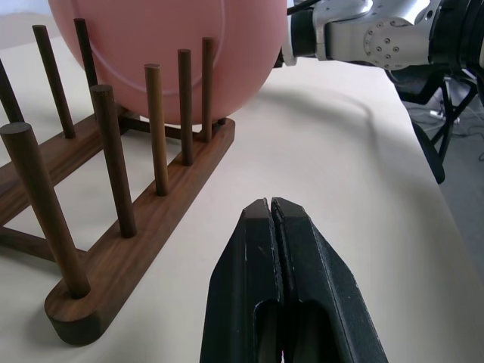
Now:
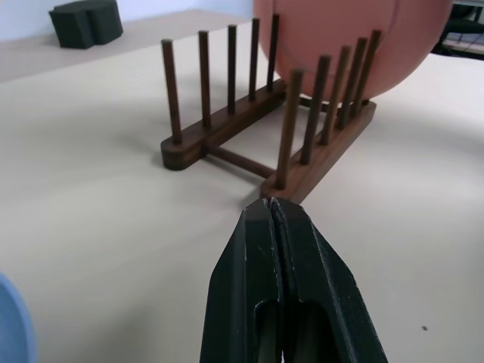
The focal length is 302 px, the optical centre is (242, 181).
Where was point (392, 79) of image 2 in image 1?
[241, 94]
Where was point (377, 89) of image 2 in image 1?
[228, 106]
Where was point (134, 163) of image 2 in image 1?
out of view
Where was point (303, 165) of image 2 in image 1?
[126, 238]
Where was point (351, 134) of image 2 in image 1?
[202, 170]
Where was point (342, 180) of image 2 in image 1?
[192, 239]
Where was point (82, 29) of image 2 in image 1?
out of view
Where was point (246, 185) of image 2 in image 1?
[45, 284]
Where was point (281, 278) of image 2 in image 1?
on the gripper
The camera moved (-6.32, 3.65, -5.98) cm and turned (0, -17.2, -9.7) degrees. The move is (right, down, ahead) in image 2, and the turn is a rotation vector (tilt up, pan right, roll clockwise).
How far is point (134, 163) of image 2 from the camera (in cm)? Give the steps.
Same point in image 1: out of view, so can't triangulate
Depth by eye ≈ 25.3 cm
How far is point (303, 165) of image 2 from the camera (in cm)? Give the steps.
Same point in image 1: (126, 238)
Lens distortion: small
Without the rotation = (126, 238) rotated by (0, 17.2, 9.7) degrees = (214, 223)
Shift in x = 214 - 303 = -89 px
Pixels from centre = 214 - 242 = -28 px
Depth = (focal length · move right - pixels from centre · move ahead) / shift = (302 · (-6.32) - (-28) · (-5.98)) / (-89) = (-1908.64 - 167.44) / (-89) = -2076.08 / (-89) = 23.3 cm
